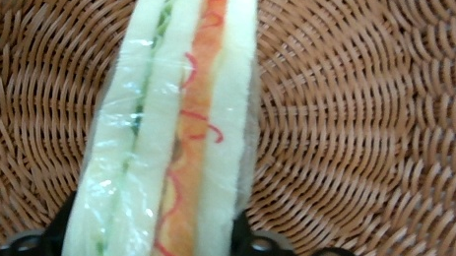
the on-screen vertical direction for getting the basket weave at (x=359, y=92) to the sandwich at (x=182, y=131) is down
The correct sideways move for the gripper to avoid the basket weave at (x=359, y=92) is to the left.
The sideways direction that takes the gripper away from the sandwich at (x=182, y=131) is left.
